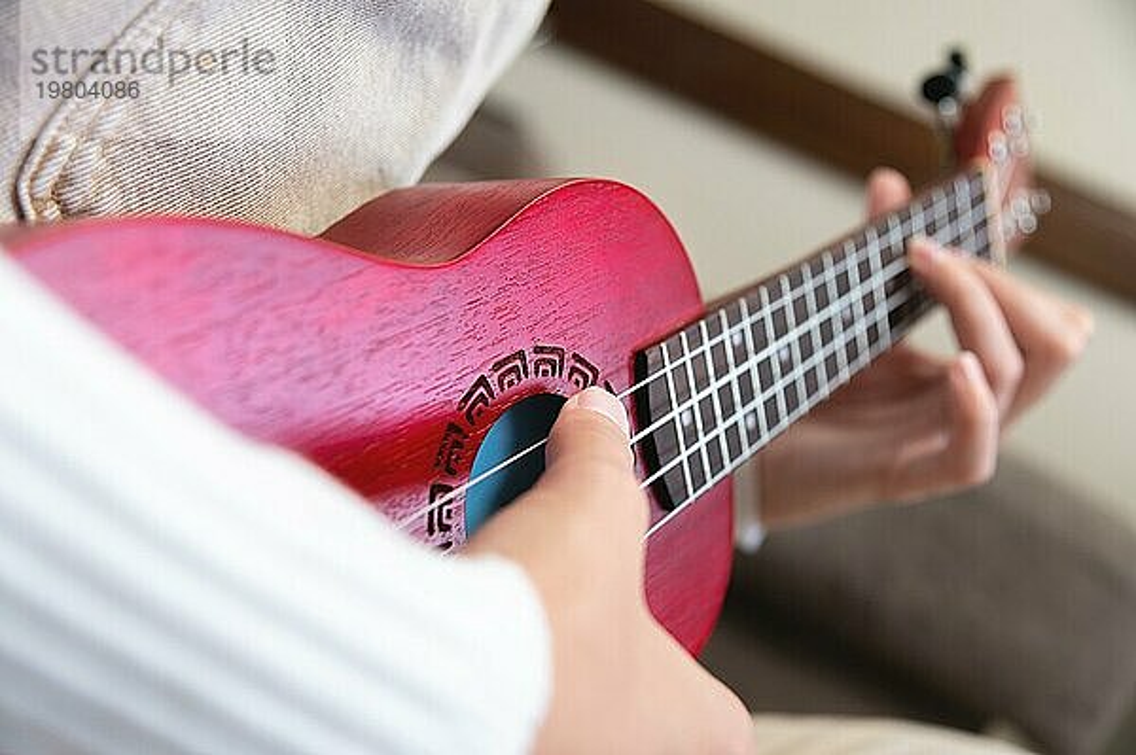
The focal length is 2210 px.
Out of the fretboard and the point at 36,551, the one further from the camera is the fretboard.
Looking through the camera, the point at 404,598 is about 20.3 inches away.
Measured from the camera, the farther of the point at 192,545 and the point at 514,426 is the point at 514,426.
Measured in 3D, the distance from the point at 514,426 to the fretboard at 792,339 is 6.1 inches.
